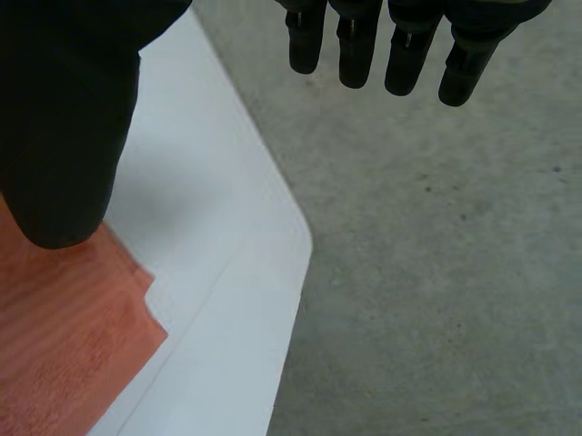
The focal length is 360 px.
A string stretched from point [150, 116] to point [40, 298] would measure 19.9 centimetres.
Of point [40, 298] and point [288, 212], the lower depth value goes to point [40, 298].
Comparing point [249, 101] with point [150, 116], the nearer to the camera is point [150, 116].
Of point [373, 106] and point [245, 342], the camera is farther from point [373, 106].
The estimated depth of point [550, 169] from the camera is 52.6 centimetres.
